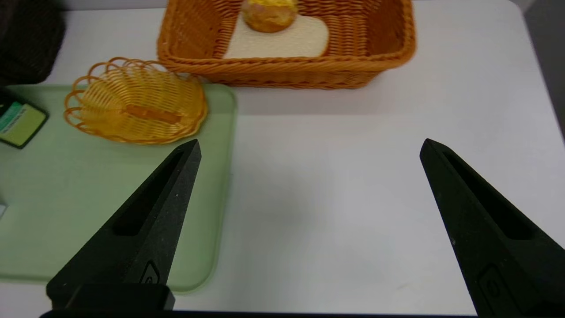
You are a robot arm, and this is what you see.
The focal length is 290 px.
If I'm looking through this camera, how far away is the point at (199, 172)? approx. 364 millimeters
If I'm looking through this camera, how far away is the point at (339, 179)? approx. 347 millimeters
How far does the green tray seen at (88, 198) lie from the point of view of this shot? approx. 362 millimeters
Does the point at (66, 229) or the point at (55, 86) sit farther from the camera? the point at (55, 86)
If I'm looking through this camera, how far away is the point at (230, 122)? approx. 387 millimeters
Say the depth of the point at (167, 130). approx. 367 millimeters
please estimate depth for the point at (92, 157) approx. 384 millimeters
